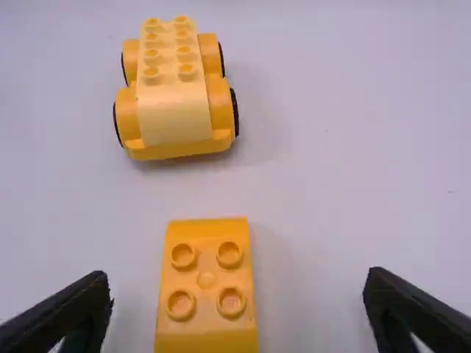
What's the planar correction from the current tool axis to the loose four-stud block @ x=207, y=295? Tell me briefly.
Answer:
Roughly 0.4 inches left and 0.0 inches down.
